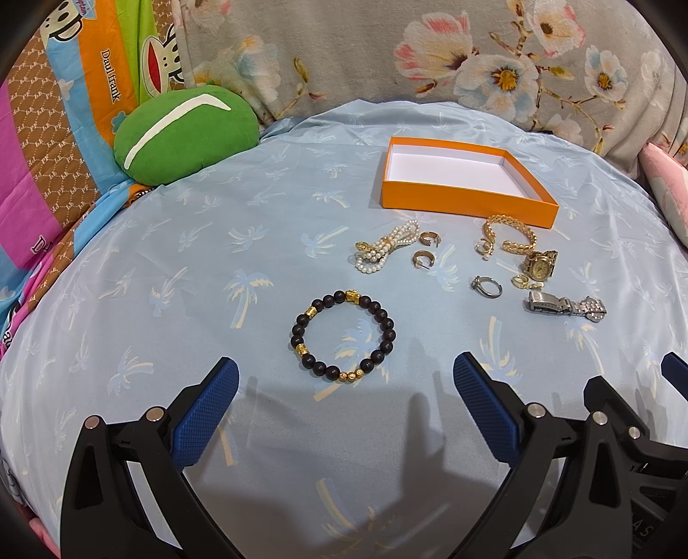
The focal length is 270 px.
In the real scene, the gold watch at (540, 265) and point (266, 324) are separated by 220 millimetres, point to point.
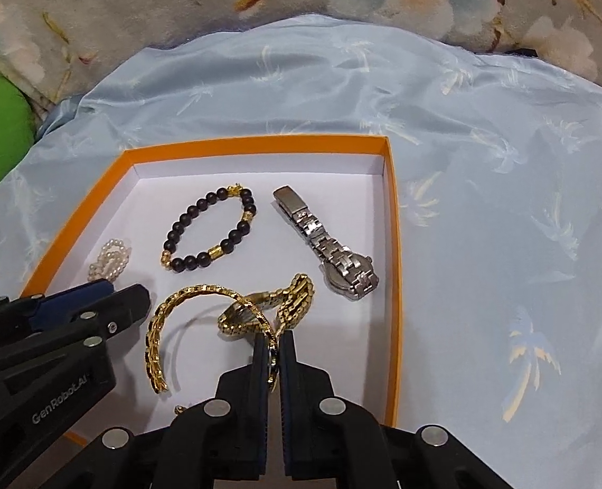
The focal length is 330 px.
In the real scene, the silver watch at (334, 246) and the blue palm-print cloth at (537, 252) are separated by 129 millimetres, point to point.
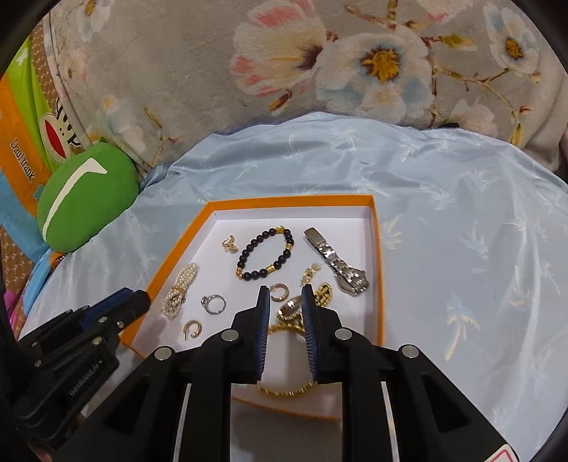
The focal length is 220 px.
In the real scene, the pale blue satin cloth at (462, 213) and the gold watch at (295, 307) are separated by 222 millimetres, point to point.
